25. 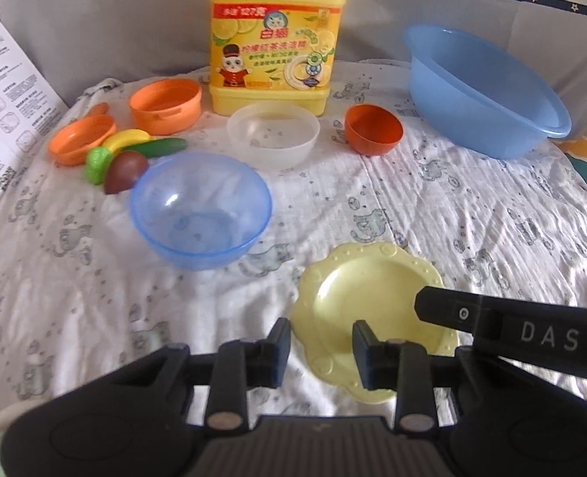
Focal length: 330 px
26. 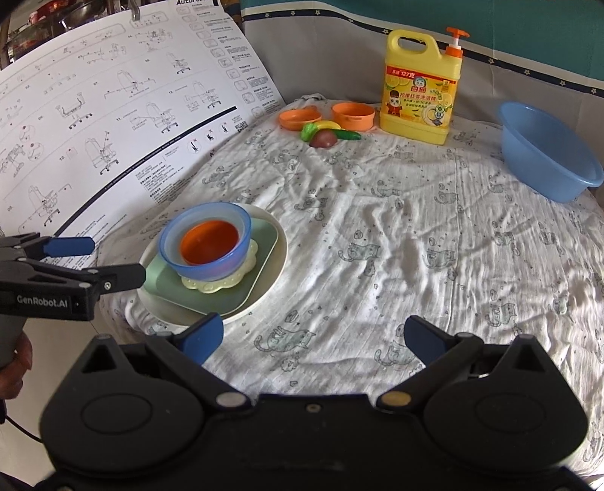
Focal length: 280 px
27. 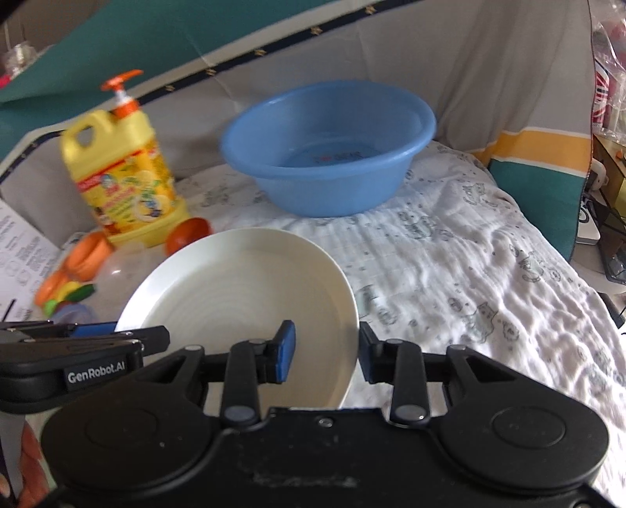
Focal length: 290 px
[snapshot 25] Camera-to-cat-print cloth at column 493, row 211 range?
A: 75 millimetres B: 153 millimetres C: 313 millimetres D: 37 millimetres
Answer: C
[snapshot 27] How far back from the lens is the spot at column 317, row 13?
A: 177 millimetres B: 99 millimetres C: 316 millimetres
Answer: C
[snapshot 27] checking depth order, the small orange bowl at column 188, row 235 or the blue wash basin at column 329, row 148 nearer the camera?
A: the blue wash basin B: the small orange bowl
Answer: B
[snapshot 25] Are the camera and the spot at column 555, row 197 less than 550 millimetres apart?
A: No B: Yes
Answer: B
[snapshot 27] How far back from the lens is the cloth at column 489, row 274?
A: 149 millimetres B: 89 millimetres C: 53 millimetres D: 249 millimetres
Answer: D
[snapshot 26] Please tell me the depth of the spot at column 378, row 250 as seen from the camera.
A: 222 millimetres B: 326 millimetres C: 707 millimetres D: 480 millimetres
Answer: B
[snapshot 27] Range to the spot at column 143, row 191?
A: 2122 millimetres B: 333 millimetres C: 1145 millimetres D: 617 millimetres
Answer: B
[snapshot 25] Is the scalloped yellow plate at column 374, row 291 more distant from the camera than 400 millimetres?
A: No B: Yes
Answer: A
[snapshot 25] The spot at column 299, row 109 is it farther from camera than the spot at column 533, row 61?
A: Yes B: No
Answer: B
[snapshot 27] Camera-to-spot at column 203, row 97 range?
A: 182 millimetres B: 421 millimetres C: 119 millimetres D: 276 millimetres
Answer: B
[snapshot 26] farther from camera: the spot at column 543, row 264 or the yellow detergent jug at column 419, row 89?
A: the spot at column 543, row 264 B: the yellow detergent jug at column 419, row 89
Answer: B
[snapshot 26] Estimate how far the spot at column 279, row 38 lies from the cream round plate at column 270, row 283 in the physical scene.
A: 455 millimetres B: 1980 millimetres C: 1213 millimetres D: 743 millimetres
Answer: D
